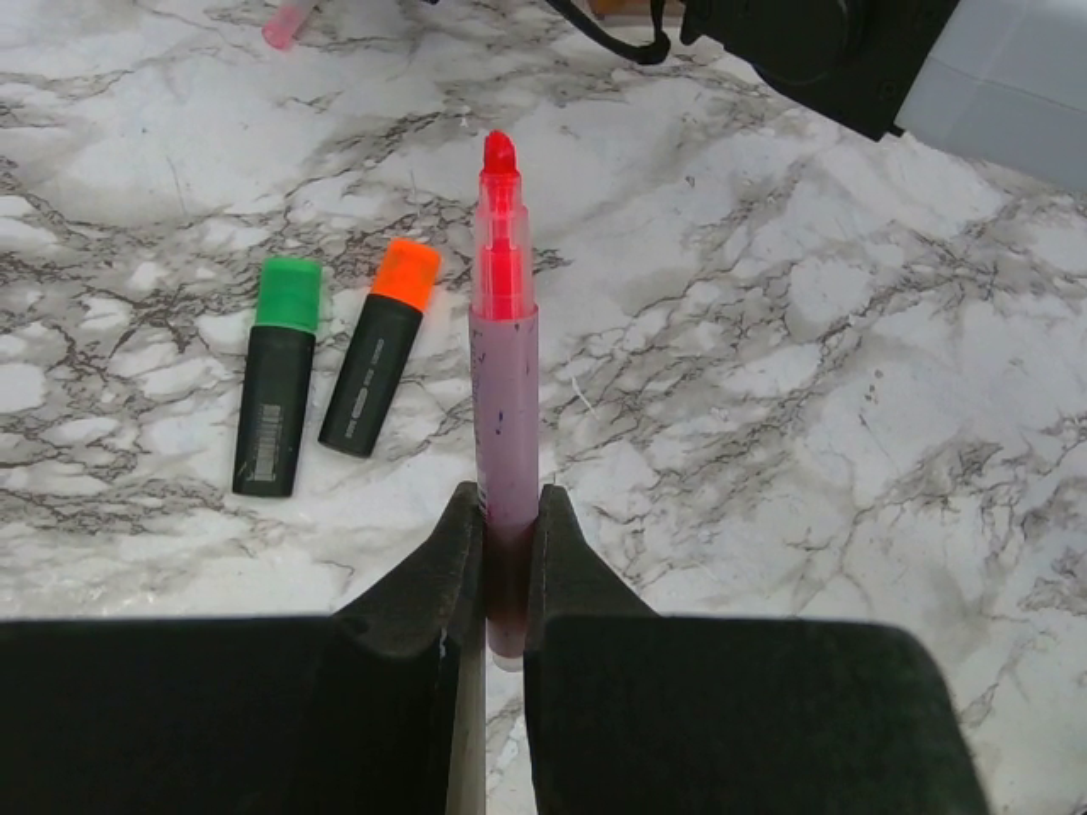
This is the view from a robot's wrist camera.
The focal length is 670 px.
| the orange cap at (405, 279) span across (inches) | 1.0 |
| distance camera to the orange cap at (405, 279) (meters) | 0.313 |
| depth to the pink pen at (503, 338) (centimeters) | 10.2 |
